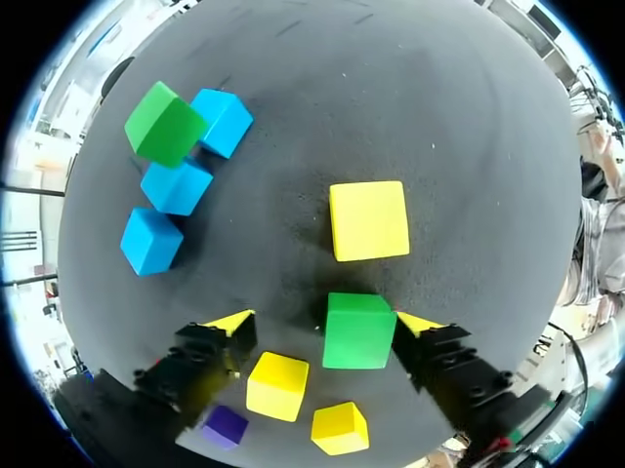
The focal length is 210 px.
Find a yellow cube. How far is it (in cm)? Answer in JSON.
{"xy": [367, 210], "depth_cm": 7.8}
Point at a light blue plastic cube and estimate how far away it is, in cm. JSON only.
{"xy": [222, 109], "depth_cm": 8.1}
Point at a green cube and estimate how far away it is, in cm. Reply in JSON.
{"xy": [361, 319], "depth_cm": 7.9}
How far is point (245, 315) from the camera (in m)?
0.095
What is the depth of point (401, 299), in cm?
10.8
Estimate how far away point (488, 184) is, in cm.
10.3
